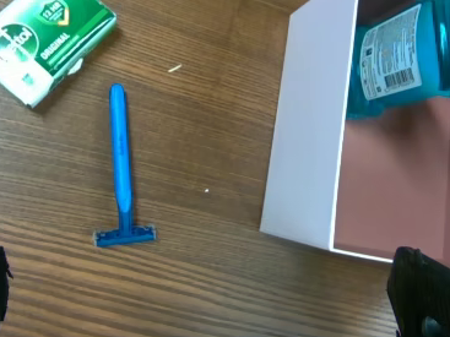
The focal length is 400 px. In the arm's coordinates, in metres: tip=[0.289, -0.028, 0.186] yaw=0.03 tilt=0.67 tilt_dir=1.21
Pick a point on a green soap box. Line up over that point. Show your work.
Green soap box: at (34, 41)
Going straight down, the gripper lands at: (119, 216)
Offset right in the image ≈ -0.061 m
Offset up in the image ≈ 0.113 m
Image right, in the arm's axes = (cos(yaw), sin(yaw)) = (cos(0.03), sin(0.03)) = (1.000, 0.030)
Image up, in the arm's axes = (-sin(yaw), cos(yaw)) = (-0.030, 1.000)
Move = offset right * image right + offset up * image up = -0.061 * (1.000, 0.030) + 0.113 * (-0.030, 1.000) = (-0.064, 0.111) m
Target = tip + move = (0.289, -0.028) + (-0.064, 0.111) = (0.225, 0.083) m
Distance to move = sqrt((-0.064)^2 + 0.111^2) = 0.128 m
Lined up before moving (within 0.02 m)? 0.128 >= 0.02, so no
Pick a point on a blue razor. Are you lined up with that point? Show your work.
Blue razor: at (130, 234)
Going straight down, the gripper lands at: (119, 216)
Offset right in the image ≈ 0.009 m
Offset up in the image ≈ -0.012 m
Image right, in the arm's axes = (cos(yaw), sin(yaw)) = (cos(0.03), sin(0.03)) = (1.000, 0.030)
Image up, in the arm's axes = (-sin(yaw), cos(yaw)) = (-0.030, 1.000)
Move = offset right * image right + offset up * image up = 0.009 * (1.000, 0.030) + (-0.012) * (-0.030, 1.000) = (0.009, -0.012) m
Target = tip + move = (0.289, -0.028) + (0.009, -0.012) = (0.298, -0.040) m
Distance to move = sqrt(0.009^2 + (-0.012)^2) = 0.015 m
Lined up (within 0.02 m)? 0.015 < 0.02, so yes
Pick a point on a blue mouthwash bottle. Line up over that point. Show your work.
Blue mouthwash bottle: at (429, 53)
Going straight down, the gripper lands at: (119, 216)
Offset right in the image ≈ 0.185 m
Offset up in the image ≈ 0.106 m
Image right, in the arm's axes = (cos(yaw), sin(yaw)) = (cos(0.03), sin(0.03)) = (1.000, 0.030)
Image up, in the arm's axes = (-sin(yaw), cos(yaw)) = (-0.030, 1.000)
Move = offset right * image right + offset up * image up = 0.185 * (1.000, 0.030) + 0.106 * (-0.030, 1.000) = (0.182, 0.112) m
Target = tip + move = (0.289, -0.028) + (0.182, 0.112) = (0.471, 0.084) m
Distance to move = sqrt(0.182^2 + 0.112^2) = 0.214 m
Lined up before moving (within 0.02 m)? 0.214 >= 0.02, so no
